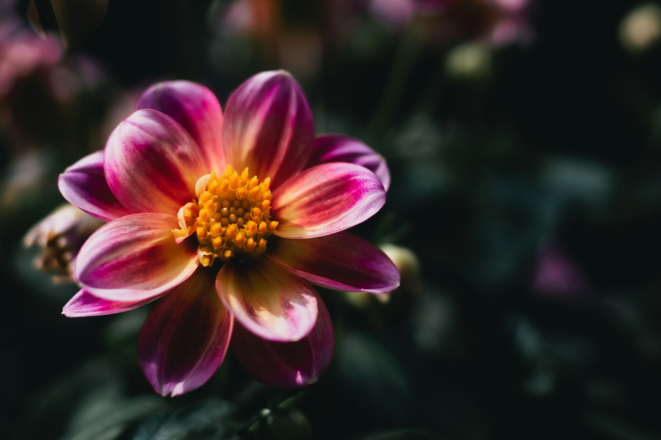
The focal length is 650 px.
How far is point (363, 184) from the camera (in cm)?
14.4
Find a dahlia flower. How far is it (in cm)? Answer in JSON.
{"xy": [226, 229], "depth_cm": 15.3}
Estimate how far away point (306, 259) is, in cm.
15.2
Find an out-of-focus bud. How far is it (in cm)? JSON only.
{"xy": [61, 240], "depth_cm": 16.1}
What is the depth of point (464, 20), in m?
0.238
